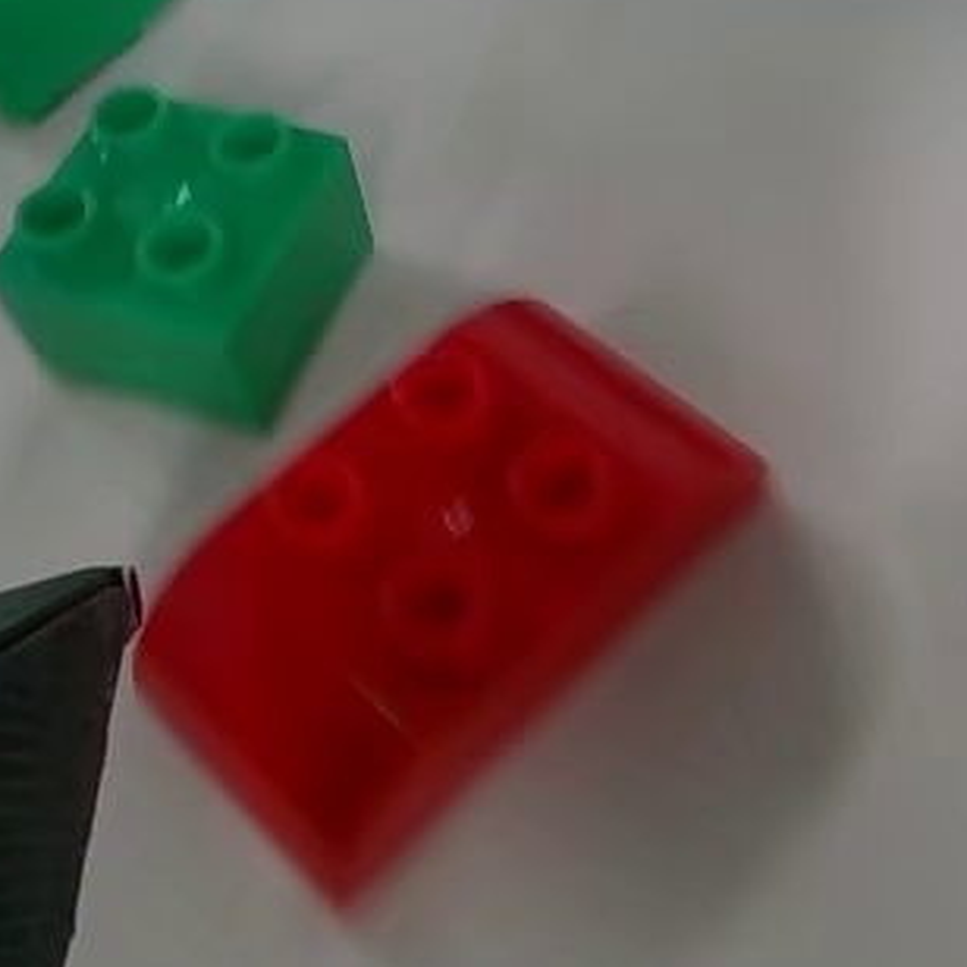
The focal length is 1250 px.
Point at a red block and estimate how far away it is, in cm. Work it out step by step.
Position in the image: (403, 598)
Endpoints: (221, 776), (633, 367)
Apparent size = sqrt((633 - 221)**2 + (776 - 367)**2) = 581 px
Real size ~ 5.8 cm
Depth = focal length * real size / apparent size = 1250 * 5.8 / 581 = 12.5 cm
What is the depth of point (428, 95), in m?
0.172
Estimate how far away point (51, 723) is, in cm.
8.4
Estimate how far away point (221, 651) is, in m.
0.117
